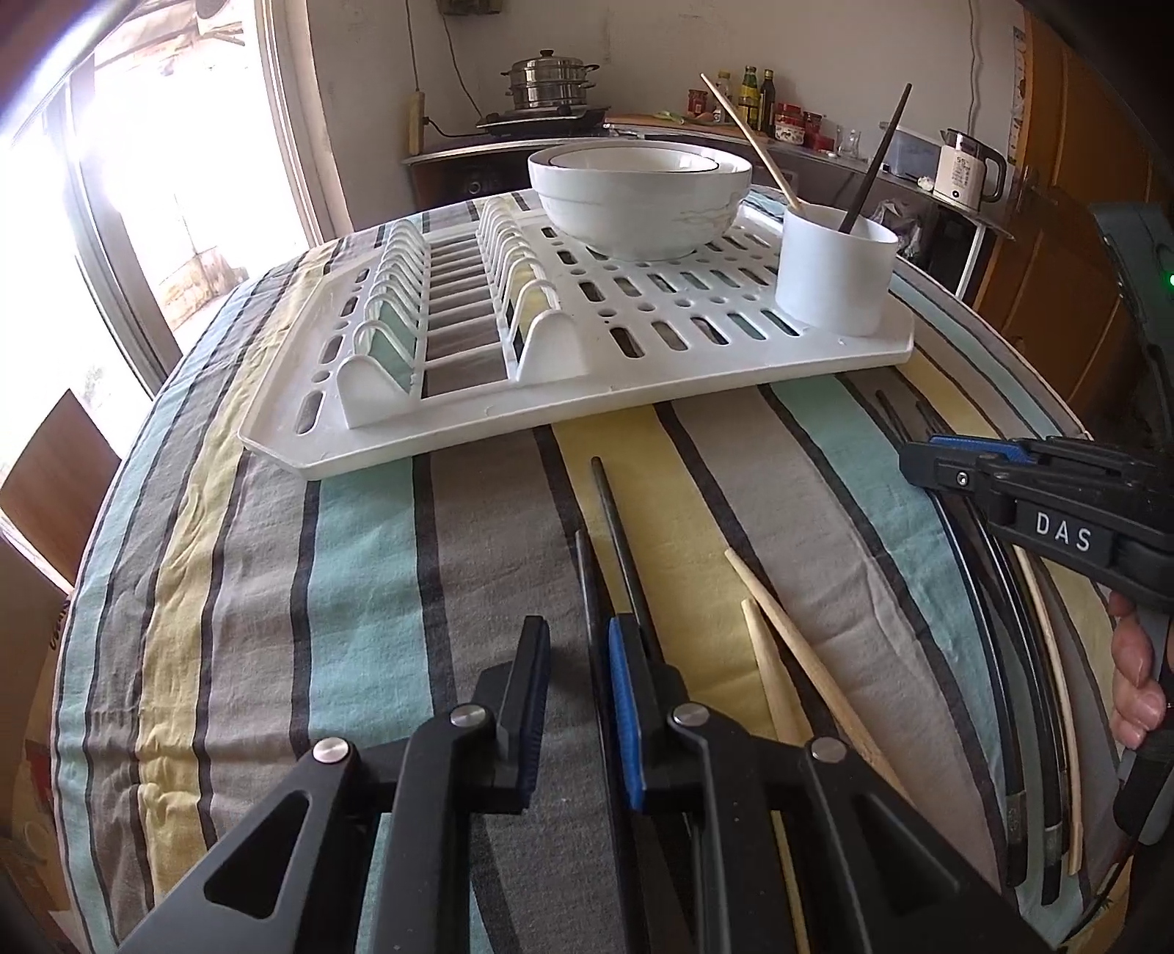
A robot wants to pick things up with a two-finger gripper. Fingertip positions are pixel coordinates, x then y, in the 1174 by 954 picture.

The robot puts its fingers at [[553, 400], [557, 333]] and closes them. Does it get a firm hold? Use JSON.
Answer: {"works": true}

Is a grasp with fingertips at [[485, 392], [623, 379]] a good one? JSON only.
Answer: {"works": false, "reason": "misses"}

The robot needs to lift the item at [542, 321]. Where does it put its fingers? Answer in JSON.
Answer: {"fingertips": [[486, 371], [614, 356]]}

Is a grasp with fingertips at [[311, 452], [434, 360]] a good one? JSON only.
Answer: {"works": false, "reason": "blocked"}

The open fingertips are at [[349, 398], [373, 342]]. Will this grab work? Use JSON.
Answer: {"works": false, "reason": "misses"}

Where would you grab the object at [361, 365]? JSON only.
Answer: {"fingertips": [[304, 427], [451, 379]]}

